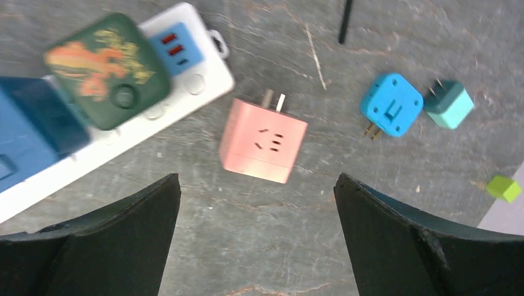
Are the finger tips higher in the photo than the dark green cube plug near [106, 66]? No.
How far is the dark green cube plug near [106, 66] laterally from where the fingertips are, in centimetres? Close to 9.0 centimetres left.
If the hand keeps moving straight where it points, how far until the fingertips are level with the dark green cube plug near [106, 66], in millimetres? Roughly 56 millimetres.
